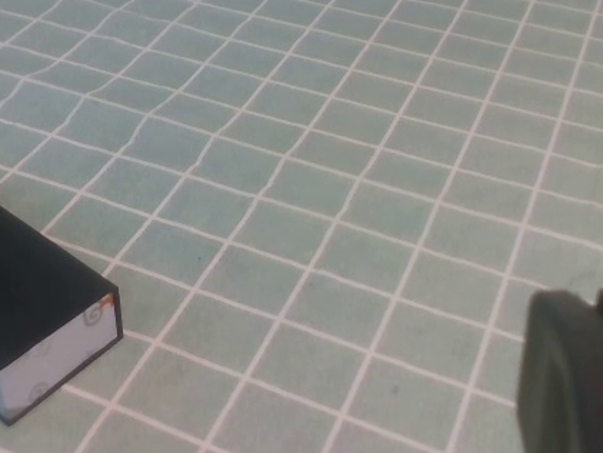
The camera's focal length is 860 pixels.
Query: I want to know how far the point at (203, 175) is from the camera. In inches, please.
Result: roughly 21.3in
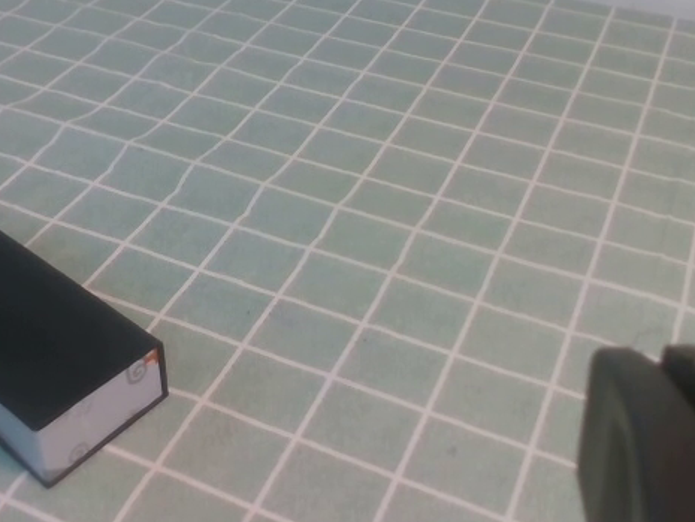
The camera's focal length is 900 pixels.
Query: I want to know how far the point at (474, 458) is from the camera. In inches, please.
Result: roughly 16.7in
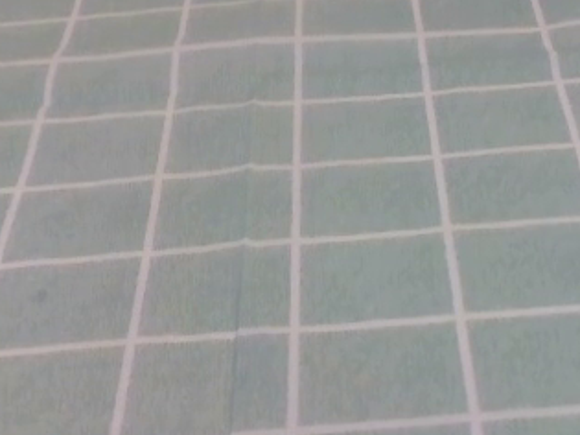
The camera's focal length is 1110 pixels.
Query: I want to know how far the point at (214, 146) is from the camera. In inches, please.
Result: roughly 16.8in
